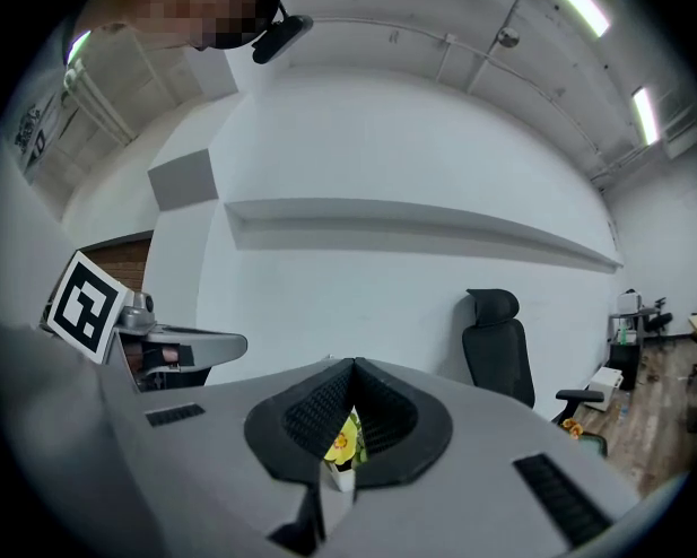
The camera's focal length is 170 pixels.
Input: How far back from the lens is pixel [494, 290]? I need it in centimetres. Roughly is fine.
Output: 66 centimetres.
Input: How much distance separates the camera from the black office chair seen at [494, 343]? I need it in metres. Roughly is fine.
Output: 0.55 metres.
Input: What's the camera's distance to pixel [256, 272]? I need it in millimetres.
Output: 691 millimetres.
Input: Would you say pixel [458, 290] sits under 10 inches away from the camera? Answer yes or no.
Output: No.
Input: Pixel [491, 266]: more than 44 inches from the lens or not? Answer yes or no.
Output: No.
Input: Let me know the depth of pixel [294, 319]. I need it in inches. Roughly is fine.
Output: 26 inches.
